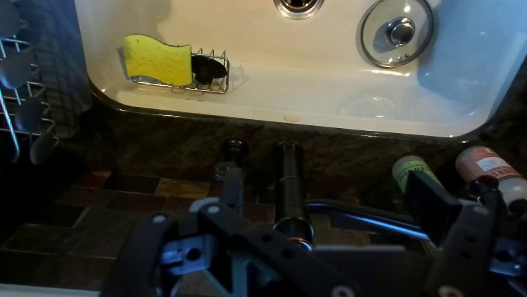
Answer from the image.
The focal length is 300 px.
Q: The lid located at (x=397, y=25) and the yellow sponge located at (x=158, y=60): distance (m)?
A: 0.491 meters or so.
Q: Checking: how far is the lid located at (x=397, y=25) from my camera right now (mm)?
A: Roughly 637 millimeters from the viewpoint.
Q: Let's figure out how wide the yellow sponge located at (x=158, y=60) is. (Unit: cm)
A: 6.5 centimeters or so.
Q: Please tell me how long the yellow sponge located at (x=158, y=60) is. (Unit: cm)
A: About 11.7 centimeters, I think.
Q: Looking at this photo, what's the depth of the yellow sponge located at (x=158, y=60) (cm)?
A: It's roughly 54.1 centimeters from the lens.
